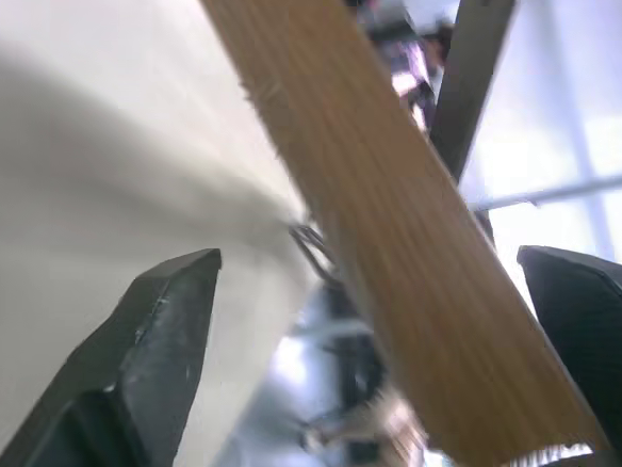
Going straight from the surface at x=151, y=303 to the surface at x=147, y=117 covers 173mm.
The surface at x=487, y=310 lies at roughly 68mm from the camera.
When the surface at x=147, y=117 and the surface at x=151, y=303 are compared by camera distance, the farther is the surface at x=147, y=117.
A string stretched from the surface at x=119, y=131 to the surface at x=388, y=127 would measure 160mm.
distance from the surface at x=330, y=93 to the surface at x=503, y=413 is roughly 64mm
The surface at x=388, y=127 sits 78mm from the camera.
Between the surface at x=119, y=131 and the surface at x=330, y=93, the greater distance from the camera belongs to the surface at x=119, y=131.
